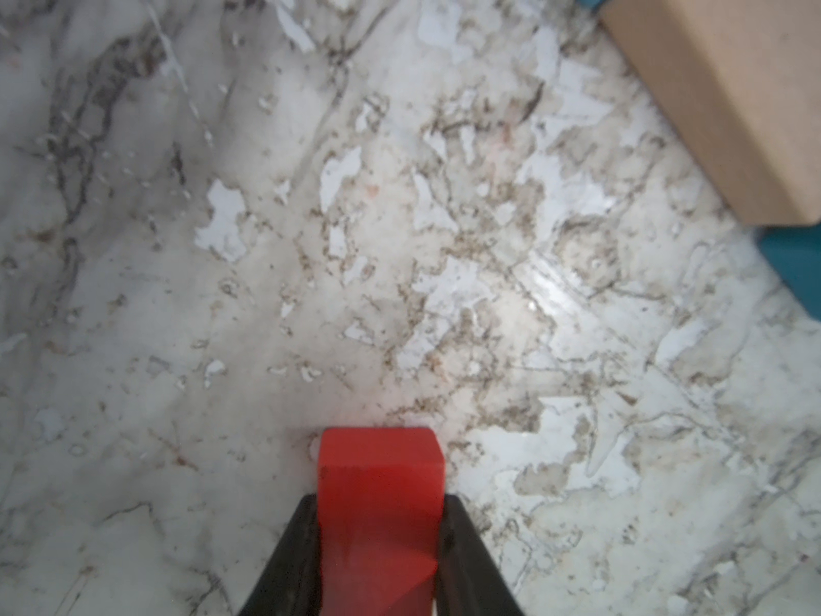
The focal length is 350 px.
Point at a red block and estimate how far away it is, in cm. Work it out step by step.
Pixel: (379, 467)
Opposite edges: (318, 522), (439, 522)
Apparent size = 439 − 318 = 121 px
True size ≈ 2.8 cm
Distance from the camera = focal length × true size ÷ apparent size = 350 × 2.8 ÷ 121 = 8.1 cm
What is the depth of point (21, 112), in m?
0.07
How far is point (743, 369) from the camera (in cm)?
9.4
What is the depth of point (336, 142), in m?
0.08
